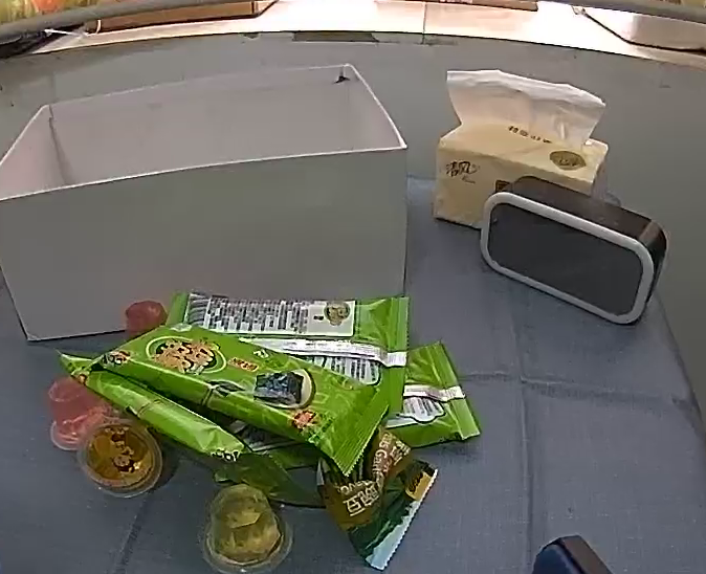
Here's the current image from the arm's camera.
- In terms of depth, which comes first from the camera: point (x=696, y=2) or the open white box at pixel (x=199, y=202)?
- the open white box at pixel (x=199, y=202)
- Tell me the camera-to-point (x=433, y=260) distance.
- about 518 millimetres
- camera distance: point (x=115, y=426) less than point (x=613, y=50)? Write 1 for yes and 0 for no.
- 1
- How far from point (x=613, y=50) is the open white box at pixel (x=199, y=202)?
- about 488 millimetres
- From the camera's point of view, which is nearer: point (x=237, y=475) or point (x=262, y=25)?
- point (x=237, y=475)
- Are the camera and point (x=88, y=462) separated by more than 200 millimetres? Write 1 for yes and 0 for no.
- 1
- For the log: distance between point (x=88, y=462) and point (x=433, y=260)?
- about 309 millimetres
